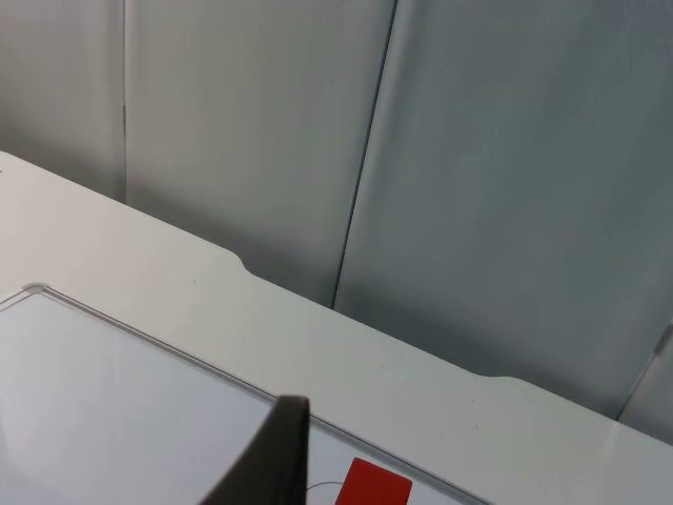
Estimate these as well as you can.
Is the spot at [202, 308] in excess of 1000 mm from the lens? Return a boolean.
false
ok so the spot at [393, 43] and the spot at [228, 229], which one is further away from the camera in this shot
the spot at [228, 229]
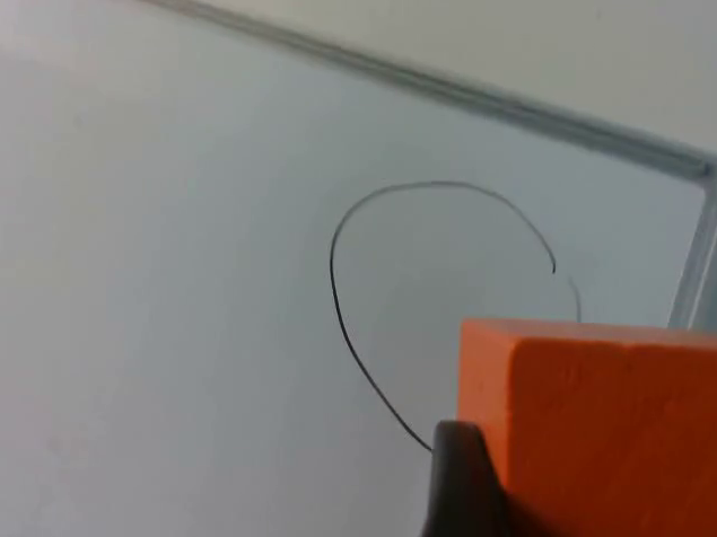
Is the spot at [191, 280] in excess of 200 mm from the lens? Return a boolean.
true
